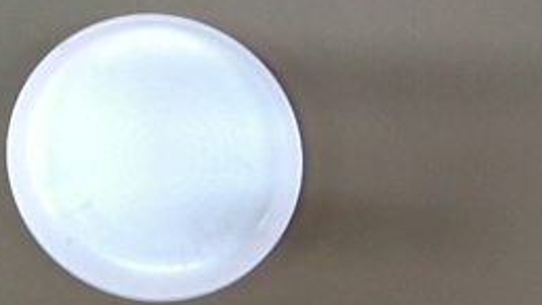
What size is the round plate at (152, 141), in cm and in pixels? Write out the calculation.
True size: about 18.5 cm
Edge pixels: (7, 157), (301, 157)
Apparent size = 301 - 7 = 294 px
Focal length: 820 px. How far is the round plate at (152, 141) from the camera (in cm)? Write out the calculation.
Distance from the camera = focal length * true size / apparent size = 820 * 18.5 / 294 = 51.6 cm
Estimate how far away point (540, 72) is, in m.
0.52
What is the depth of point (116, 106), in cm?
51.6
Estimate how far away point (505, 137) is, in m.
0.53
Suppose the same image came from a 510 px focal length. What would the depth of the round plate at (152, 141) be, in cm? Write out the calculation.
Distance from the camera = focal length * true size / apparent size = 510 * 18.5 / 294 = 32.1 cm
